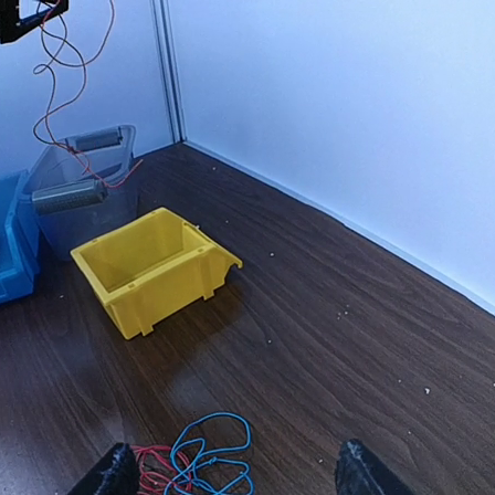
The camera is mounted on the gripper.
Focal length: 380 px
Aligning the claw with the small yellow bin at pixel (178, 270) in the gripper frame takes 6.2 cm left and 8.6 cm down.
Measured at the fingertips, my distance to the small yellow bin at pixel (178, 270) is 33.0 cm.
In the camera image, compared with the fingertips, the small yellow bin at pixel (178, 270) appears higher.
